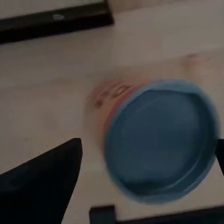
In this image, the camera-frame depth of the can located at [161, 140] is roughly 11.1 centimeters.
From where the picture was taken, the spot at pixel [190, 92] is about 10.3 centimeters away.
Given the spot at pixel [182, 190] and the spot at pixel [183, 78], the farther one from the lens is the spot at pixel [183, 78].
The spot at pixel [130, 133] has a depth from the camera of 11.1 centimeters.
